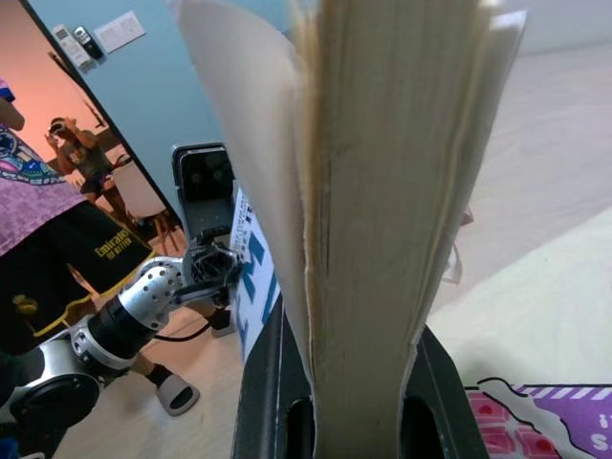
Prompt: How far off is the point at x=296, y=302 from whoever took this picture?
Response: ~6.3cm.

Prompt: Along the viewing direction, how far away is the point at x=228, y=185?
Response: ~30.7cm.

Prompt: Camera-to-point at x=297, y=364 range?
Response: ~6.7cm.

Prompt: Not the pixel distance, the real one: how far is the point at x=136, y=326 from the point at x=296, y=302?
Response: ~36.4cm.

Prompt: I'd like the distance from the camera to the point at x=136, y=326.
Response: ~37.5cm.

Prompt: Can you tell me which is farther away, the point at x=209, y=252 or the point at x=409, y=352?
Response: The point at x=209, y=252.

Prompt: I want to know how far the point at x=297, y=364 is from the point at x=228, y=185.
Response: ~25.4cm.

